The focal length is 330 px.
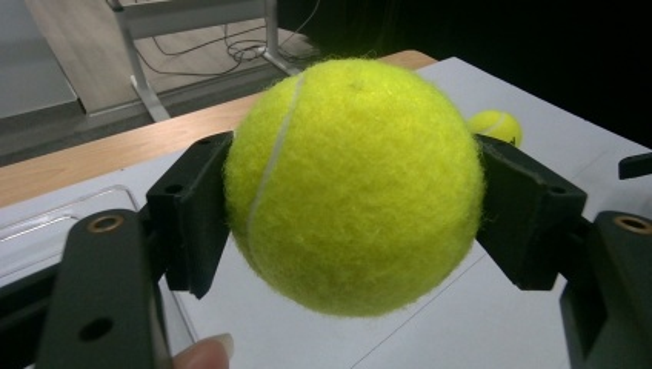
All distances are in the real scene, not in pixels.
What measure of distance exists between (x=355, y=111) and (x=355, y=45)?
6.212 feet

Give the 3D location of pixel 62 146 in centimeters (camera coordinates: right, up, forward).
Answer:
(-110.6, 15.9, 138.7)

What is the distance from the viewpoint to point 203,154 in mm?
92

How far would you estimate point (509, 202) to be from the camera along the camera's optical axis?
0.286 ft

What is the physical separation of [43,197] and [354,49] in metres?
1.74

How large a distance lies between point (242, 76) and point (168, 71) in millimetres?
416

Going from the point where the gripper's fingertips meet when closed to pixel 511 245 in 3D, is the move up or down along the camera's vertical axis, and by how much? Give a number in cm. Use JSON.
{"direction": "down", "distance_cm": 2.1}

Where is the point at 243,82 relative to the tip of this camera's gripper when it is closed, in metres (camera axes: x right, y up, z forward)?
(-0.474, 0.580, 1.791)

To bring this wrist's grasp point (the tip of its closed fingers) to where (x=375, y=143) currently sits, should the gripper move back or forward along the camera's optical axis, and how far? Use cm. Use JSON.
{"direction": "back", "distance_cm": 3.1}

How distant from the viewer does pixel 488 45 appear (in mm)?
1227

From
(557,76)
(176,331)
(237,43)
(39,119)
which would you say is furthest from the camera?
(237,43)

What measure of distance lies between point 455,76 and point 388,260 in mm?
591

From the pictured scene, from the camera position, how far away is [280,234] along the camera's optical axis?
0.08m

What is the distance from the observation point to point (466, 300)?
28.2 cm

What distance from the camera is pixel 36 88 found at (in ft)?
4.74

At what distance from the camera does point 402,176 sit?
7.7cm

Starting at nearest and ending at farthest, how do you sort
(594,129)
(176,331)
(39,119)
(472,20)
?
(176,331)
(594,129)
(472,20)
(39,119)

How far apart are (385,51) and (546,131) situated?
1.27 meters

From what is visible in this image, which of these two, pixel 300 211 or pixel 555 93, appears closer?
pixel 300 211

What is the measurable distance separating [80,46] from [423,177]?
2638mm

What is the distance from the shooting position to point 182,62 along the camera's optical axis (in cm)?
200.3

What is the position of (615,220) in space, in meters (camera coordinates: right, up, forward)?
(0.063, -0.008, 0.072)

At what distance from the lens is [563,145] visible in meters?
0.46

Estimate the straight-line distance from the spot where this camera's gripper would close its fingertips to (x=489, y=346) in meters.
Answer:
0.23

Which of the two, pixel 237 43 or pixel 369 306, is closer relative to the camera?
pixel 369 306

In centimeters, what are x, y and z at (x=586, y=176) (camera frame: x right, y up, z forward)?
(32.9, 1.1, 41.7)

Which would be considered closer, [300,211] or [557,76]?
[300,211]
